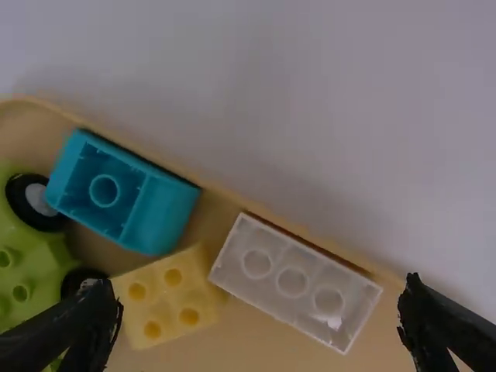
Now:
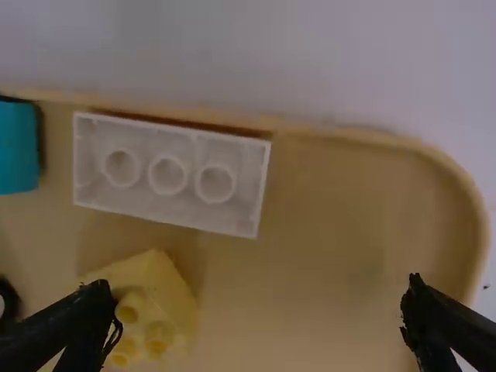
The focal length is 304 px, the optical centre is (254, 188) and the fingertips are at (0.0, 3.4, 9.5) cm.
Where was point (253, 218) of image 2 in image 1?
[351, 338]
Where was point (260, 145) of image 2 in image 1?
[368, 283]
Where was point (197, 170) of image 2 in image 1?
[316, 286]
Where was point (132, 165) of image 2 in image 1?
[265, 265]
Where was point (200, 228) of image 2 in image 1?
[305, 332]
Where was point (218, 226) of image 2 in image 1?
[319, 335]
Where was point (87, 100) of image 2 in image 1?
[245, 202]
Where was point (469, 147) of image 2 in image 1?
out of view
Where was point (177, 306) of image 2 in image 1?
out of view
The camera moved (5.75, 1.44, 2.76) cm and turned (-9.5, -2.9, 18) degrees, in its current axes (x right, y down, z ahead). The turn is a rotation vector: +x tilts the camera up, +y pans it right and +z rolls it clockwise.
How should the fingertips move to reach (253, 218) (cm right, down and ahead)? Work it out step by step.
In image 1: (351, 338)
Lens distortion: small
Corrected for the turn = (351, 338) rotated by (9.5, 2.9, -18) degrees = (395, 245)
Shift in x = 395 − 253 = 142 px
Pixels from centre = 395 − 254 = 141 px
Depth = (focal length × move right − pixels from centre × move ahead) / shift = (304 × 5.75 − 141 × 2.76) / 142 = (1748 − 389.16) / 142 = 1358.84 / 142 = 9.6 cm
Right of the camera = (x − centre x) × depth / focal length = (253 − 254) × 9.6 / 304 = 0.0 cm
Down from the camera = (y − centre y) × depth / focal length = (218 − 188) × 9.6 / 304 = 0.9 cm
From the fingertips = (right, down, depth) − fingertips = (0.0, 0.9, 9.6) − (0.0, 3.4, 9.5) = (0.0, -2.5, 0.1) cm
If I closed now, would that point be between the fingertips? no
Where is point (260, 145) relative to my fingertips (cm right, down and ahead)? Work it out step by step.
In image 1: (368, 283)
Lens distortion: small
Corrected for the turn = (368, 283) rotated by (9.5, 2.9, -18) degrees = (398, 191)
Shift in x = 398 − 260 = 138 px
Pixels from centre = 398 − 254 = 144 px
Depth = (focal length × move right − pixels from centre × move ahead) / shift = (304 × 5.75 − 144 × 2.76) / 138 = (1748 − 397.44) / 138 = 1350.56 / 138 = 9.8 cm
Right of the camera = (x − centre x) × depth / focal length = (260 − 254) × 9.8 / 304 = 0.2 cm
Down from the camera = (y − centre y) × depth / focal length = (145 − 188) × 9.8 / 304 = -1.4 cm
From the fingertips = (right, down, depth) − fingertips = (0.2, -1.4, 9.8) − (0.0, 3.4, 9.5) = (0.2, -4.8, 0.3) cm
If I closed now, would that point be between the fingertips? no
